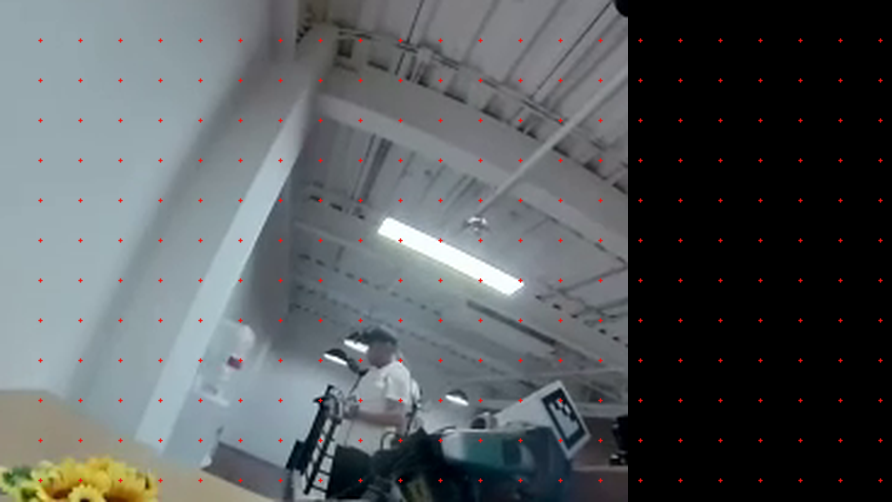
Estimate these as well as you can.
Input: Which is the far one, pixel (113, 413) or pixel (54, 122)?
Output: pixel (113, 413)
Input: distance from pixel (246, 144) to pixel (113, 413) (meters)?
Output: 1.29 meters
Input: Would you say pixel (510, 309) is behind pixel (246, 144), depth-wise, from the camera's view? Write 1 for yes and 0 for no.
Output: 1
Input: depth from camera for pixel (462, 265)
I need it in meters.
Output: 2.64 meters
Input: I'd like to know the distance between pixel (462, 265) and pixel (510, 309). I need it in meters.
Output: 1.76 meters
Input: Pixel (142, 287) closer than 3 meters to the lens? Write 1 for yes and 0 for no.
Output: 1
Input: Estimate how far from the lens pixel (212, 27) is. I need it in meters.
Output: 1.22 meters
